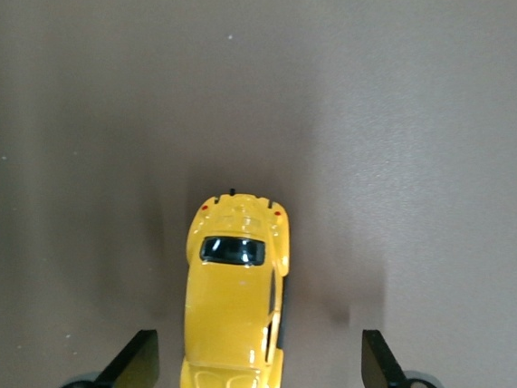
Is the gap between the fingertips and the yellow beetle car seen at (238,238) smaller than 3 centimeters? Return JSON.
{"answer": false}
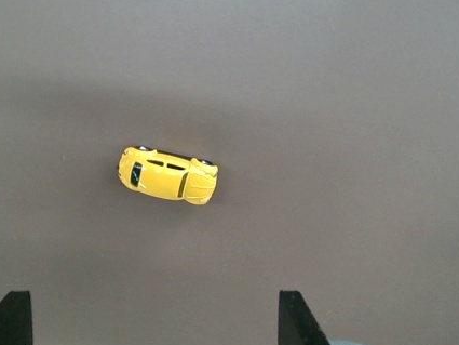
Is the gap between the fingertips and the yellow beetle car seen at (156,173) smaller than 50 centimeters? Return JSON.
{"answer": true}
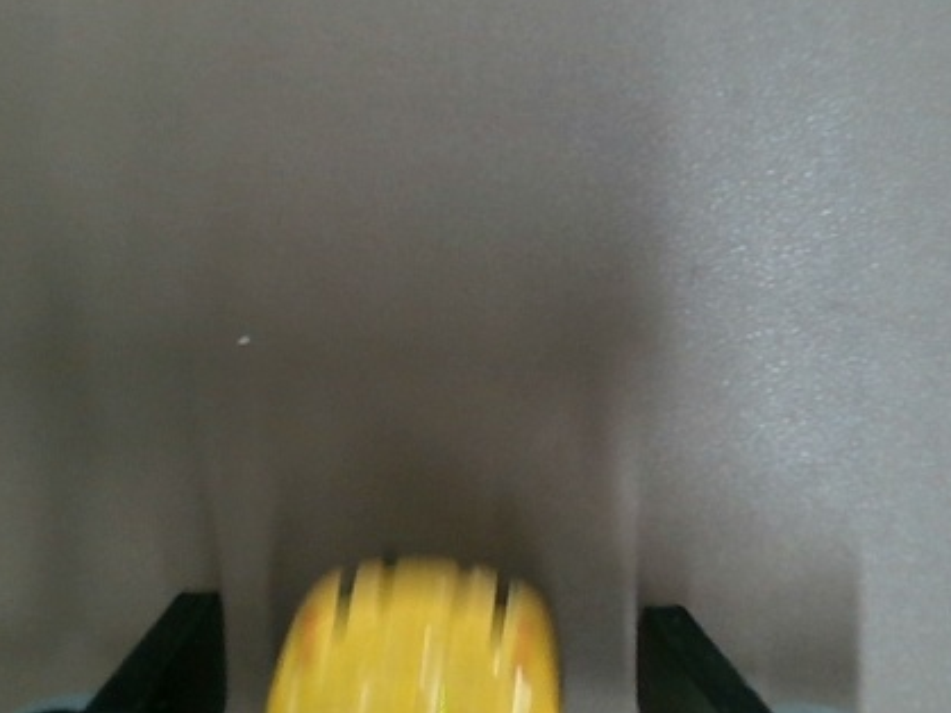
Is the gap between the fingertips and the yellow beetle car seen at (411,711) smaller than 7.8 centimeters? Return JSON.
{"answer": true}
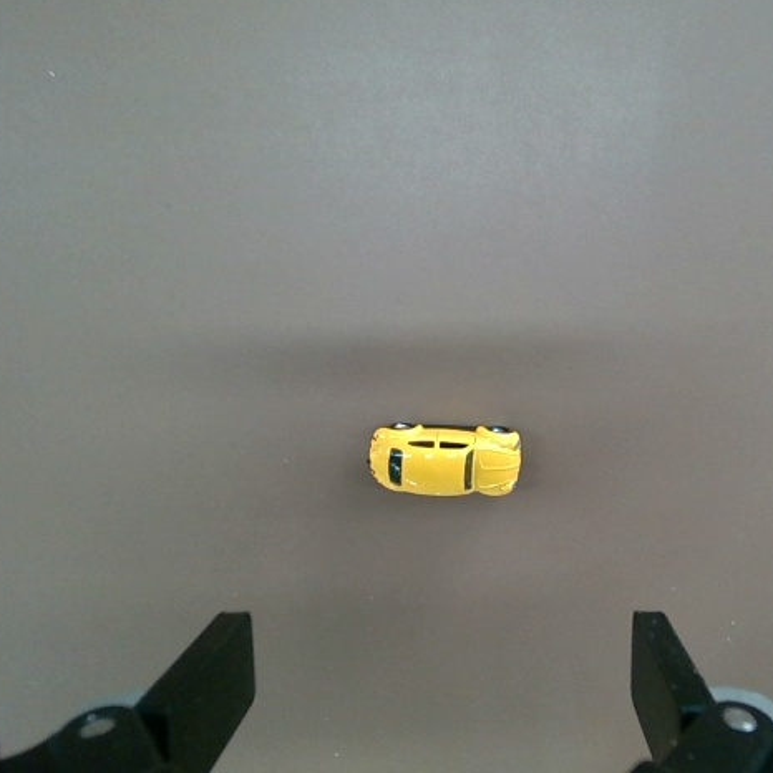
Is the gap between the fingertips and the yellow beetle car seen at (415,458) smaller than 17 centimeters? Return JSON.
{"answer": false}
